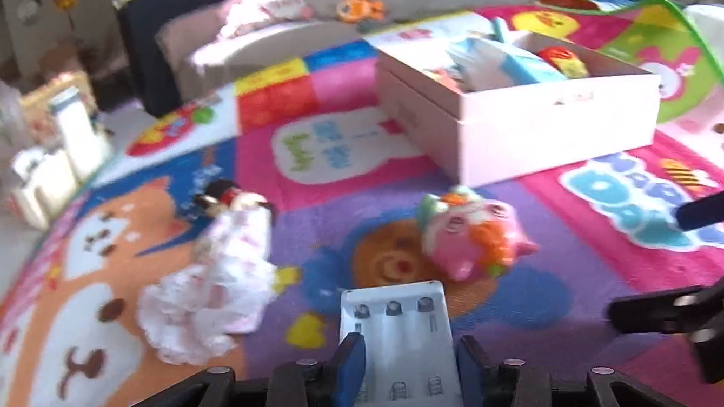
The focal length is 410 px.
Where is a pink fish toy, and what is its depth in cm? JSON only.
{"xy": [472, 235], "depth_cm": 18.5}
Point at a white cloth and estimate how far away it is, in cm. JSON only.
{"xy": [220, 296], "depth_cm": 16.1}
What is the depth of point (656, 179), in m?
0.271
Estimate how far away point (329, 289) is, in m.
0.211
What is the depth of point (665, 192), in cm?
25.7
